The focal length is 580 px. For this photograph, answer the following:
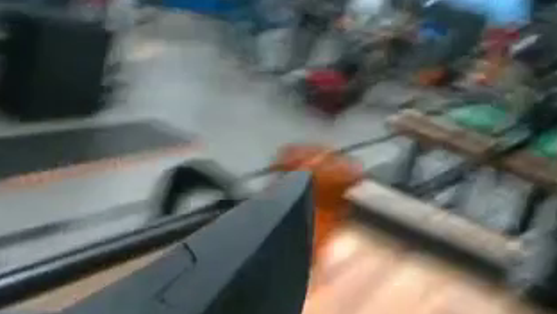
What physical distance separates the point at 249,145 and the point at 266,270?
396.0cm

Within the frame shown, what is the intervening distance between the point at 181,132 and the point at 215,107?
0.903 metres

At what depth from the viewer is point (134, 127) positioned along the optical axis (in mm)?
3827

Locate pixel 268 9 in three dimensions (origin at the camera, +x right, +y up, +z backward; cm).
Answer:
(-9.2, 151.7, -596.9)

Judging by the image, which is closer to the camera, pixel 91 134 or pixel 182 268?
pixel 182 268

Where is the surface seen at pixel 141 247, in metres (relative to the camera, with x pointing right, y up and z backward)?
(-0.120, -0.080, -0.574)

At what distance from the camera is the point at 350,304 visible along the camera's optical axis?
1.921ft

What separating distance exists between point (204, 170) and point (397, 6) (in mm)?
5244

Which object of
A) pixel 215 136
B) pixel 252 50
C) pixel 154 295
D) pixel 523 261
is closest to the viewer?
pixel 154 295

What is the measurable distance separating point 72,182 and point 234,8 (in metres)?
3.638

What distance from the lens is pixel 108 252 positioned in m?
0.543

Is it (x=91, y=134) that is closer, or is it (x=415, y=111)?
(x=415, y=111)

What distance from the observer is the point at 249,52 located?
6182 mm

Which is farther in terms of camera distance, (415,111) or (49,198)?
(49,198)

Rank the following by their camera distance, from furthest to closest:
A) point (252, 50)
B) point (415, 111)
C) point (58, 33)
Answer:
1. point (252, 50)
2. point (58, 33)
3. point (415, 111)

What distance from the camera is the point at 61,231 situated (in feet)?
7.909

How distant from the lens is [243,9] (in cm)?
602.8

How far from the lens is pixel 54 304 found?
1.575 feet

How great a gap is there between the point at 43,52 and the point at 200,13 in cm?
298.6

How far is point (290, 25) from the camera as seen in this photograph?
5.990m

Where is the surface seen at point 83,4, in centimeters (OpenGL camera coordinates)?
(-130.4, 104.9, -416.9)

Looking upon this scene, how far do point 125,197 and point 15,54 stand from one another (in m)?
1.152

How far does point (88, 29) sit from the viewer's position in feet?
11.477
